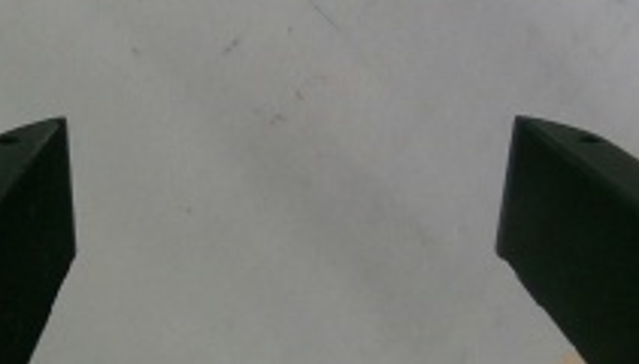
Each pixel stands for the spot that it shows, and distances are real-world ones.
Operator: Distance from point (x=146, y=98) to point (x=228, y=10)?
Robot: 38 mm
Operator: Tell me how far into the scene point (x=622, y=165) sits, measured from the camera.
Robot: 92 mm
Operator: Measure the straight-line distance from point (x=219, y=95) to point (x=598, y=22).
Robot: 121 mm
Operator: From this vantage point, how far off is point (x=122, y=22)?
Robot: 198 mm
